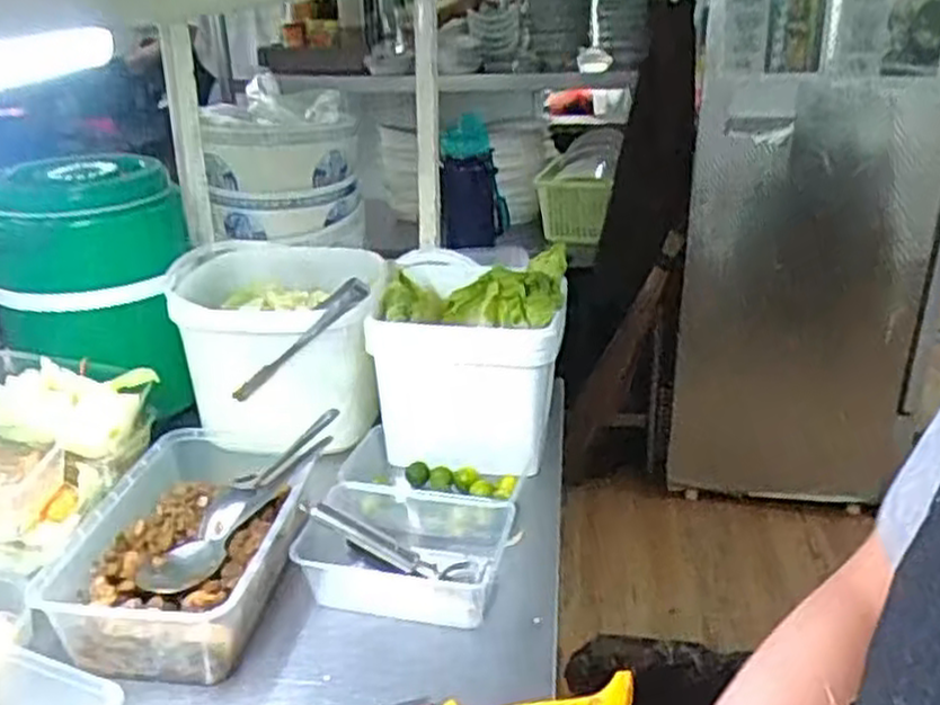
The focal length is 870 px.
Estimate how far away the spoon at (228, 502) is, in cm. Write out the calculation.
Edges: (153, 593), (339, 411)
True span across the line of sight ≈ 22.9 cm
Apparent span = sqrt((339 - 153)^2 + (593 - 411)^2) = 260 px
Distance = focal length * true span / apparent span = 870 * 22.9 / 260 = 76.6 cm
